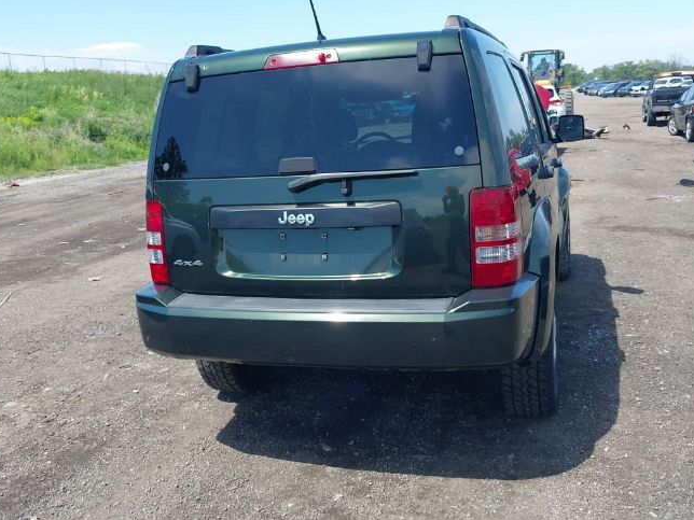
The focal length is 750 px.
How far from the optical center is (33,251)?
31.5 feet

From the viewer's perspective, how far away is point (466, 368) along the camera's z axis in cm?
343

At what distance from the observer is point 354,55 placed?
3512 millimetres

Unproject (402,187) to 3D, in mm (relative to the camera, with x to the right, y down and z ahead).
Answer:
(248, -324, 3383)

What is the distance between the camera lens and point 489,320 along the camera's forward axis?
3.34 meters

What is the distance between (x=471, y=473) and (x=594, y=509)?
1.91 ft

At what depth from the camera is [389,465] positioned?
3721 millimetres

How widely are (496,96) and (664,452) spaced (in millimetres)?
1903

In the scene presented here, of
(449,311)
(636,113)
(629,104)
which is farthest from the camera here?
(629,104)

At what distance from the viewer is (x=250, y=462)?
3815 millimetres

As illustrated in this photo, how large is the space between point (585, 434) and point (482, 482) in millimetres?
754

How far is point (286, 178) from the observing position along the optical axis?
354cm

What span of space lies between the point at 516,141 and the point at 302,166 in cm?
114

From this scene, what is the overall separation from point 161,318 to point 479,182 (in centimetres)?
169

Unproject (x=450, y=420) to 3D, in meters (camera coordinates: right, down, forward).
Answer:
(0.57, 0.88, 4.19)

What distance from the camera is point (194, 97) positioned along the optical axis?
12.5ft

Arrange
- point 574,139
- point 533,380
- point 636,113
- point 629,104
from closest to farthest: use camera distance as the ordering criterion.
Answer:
1. point 533,380
2. point 574,139
3. point 636,113
4. point 629,104

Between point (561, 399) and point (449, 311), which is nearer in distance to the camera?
point (449, 311)

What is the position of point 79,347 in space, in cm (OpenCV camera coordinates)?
(-205, 67, 573)

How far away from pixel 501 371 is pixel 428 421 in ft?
1.62

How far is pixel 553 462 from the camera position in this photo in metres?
3.69

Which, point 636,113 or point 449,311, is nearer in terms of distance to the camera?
point 449,311

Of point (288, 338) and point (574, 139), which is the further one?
point (574, 139)
